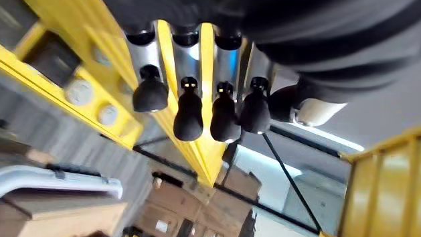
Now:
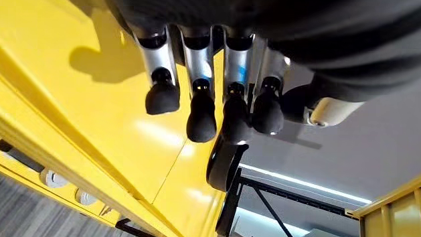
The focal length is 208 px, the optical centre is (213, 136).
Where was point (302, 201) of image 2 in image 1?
[302, 142]
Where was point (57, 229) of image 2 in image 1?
[80, 148]
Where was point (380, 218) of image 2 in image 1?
[370, 163]
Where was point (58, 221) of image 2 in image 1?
[81, 140]
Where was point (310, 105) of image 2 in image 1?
on the gripper
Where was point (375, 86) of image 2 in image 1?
on the gripper
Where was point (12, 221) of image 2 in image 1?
[41, 137]
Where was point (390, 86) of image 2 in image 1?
on the gripper
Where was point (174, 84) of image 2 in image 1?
on the gripper
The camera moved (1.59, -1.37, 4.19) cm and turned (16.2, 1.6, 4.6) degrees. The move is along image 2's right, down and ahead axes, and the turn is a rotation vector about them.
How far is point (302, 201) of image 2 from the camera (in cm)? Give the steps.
Same point in image 1: (302, 142)
Lens distortion: small
Corrected for the turn = (302, 142) rotated by (-16.2, -1.6, -4.6) degrees = (302, 195)
Shift in y = 195 - 201 = -6 px, too small to triangulate
Depth ≈ 103.6 cm
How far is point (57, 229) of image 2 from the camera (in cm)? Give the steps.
Same point in image 1: (80, 148)
Lens distortion: small
Corrected for the turn = (80, 148) rotated by (-16.2, -1.6, -4.6) degrees = (66, 223)
Shift in x = 66 - 57 = 9 px, too small to triangulate
Depth ≈ 93.6 cm
